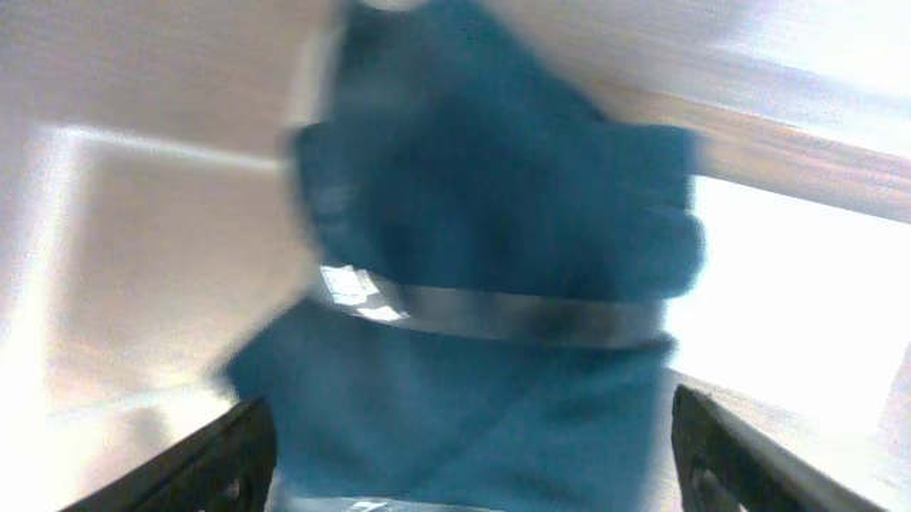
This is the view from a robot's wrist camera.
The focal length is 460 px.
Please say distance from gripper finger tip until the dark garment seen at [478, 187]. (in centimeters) About 10.1 cm from the dark garment seen at [478, 187].
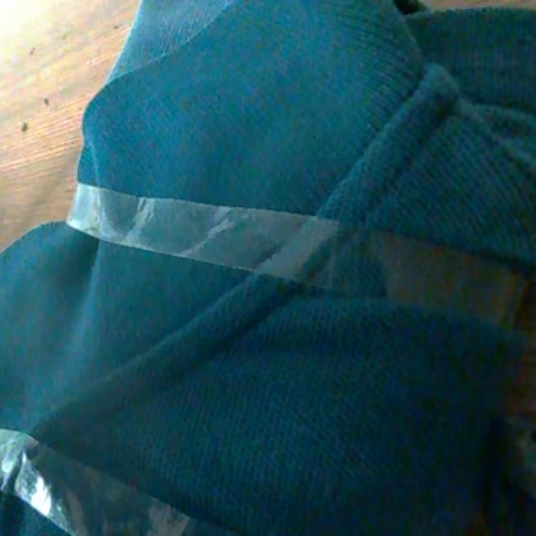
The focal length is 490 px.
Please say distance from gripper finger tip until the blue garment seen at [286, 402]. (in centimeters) About 2.6 cm from the blue garment seen at [286, 402].
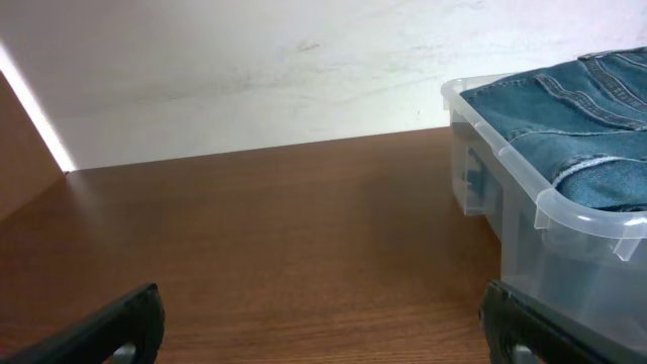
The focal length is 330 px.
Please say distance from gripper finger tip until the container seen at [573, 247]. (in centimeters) About 16.4 cm from the container seen at [573, 247].
